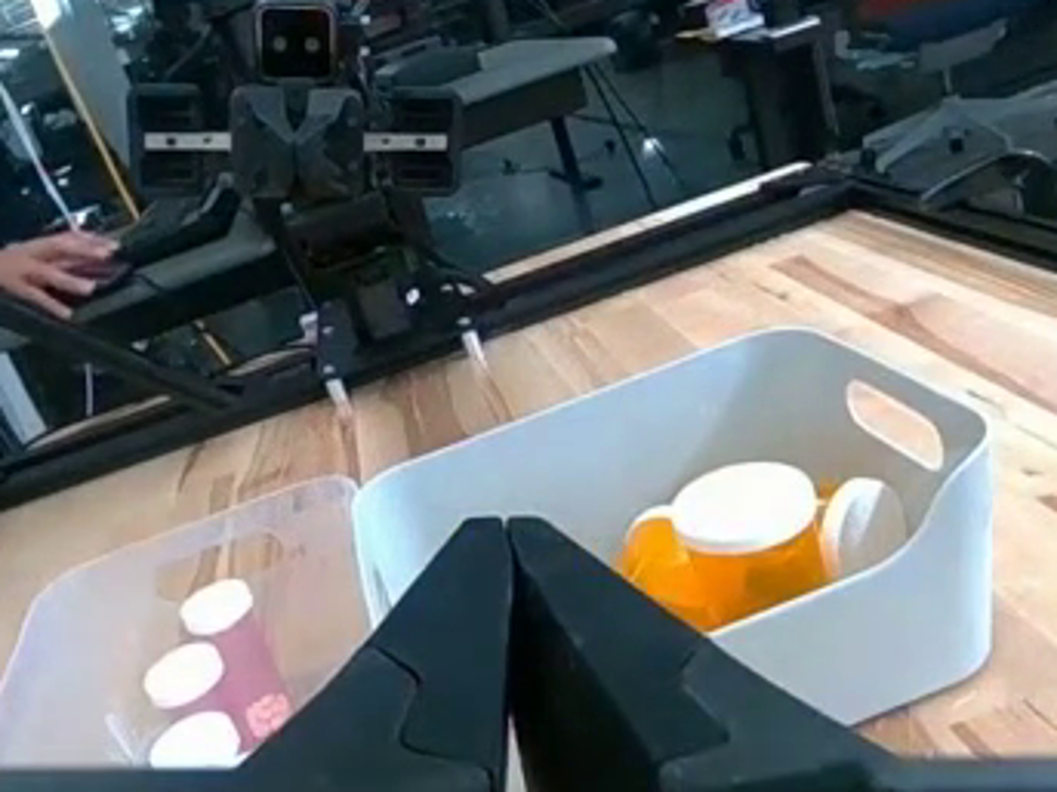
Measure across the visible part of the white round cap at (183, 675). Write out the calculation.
True size ≈ 2.6 cm
Endpoints: (150, 692), (219, 658)
Apparent size = √((219 - 150)² + (692 - 658)²) = 77 px
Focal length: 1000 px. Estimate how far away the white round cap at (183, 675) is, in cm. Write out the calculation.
Depth = focal length · true size / apparent size = 1000 · 2.6 / 77 = 33.8 cm
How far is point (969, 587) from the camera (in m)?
0.301
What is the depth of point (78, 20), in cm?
350.2
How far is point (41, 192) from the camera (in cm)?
366.6
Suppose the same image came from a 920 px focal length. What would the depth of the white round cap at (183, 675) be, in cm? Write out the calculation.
Depth = focal length · true size / apparent size = 920 · 2.6 / 77 = 31.1 cm
